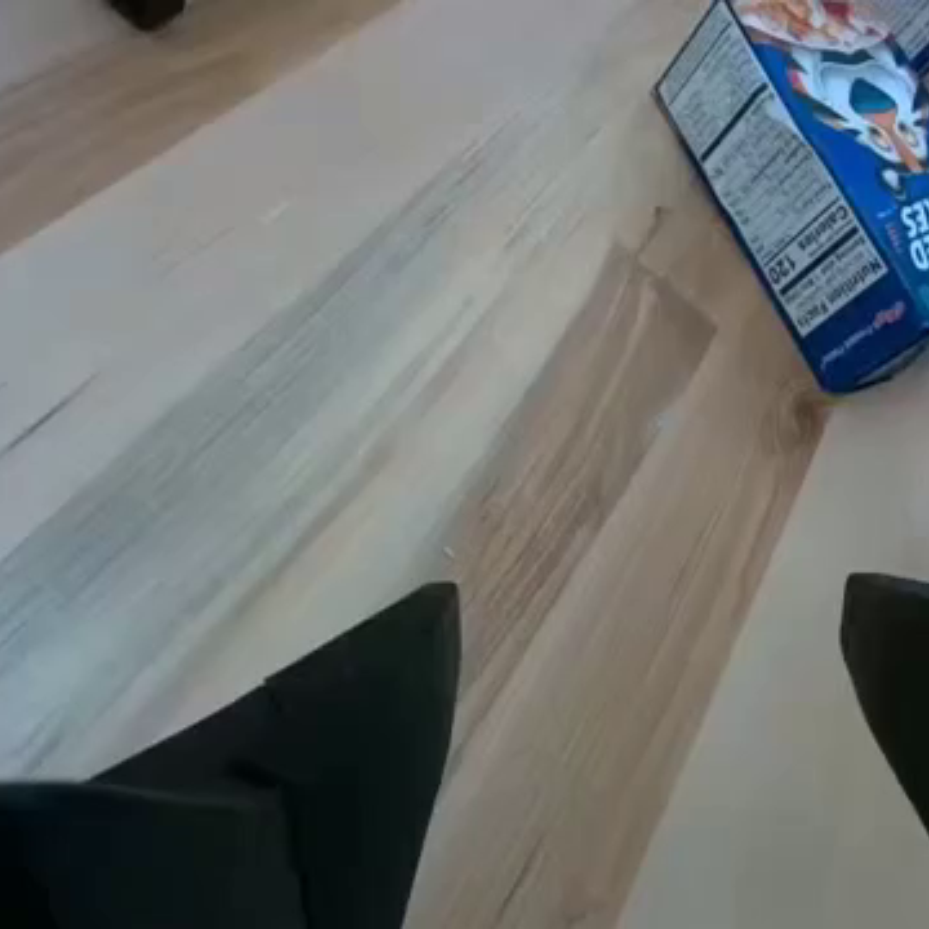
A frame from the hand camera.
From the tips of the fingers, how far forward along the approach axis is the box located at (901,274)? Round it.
Around 14 cm to go.
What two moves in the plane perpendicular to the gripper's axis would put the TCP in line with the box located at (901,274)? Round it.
It's 8 cm right and 3 cm up in the gripper's frame.
